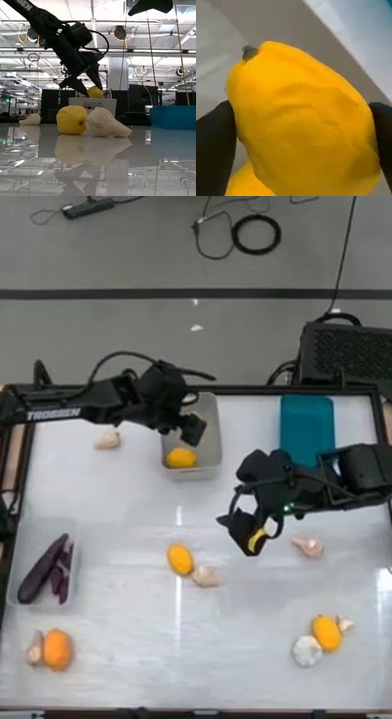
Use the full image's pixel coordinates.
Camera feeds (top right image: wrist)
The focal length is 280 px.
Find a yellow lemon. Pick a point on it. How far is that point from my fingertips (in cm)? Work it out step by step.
Where the fingertips would meet: pixel (303, 119), depth ≈ 11.0 cm
Yellow lemon: pixel (301, 128), depth ≈ 8.7 cm
Ahead = object depth − fingertip depth = 8.7 − 11.0 = -2.3 cm
Right of the fingertips ≈ -0.3 cm
Down from the fingertips ≈ -0.1 cm
Distance = √(ahead² + right² + down²) = √((-2.3)² + (-0.3)² + (-0.1)²) = 2.3 cm
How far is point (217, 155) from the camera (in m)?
0.082
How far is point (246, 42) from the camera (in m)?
0.220
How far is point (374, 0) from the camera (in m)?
0.285
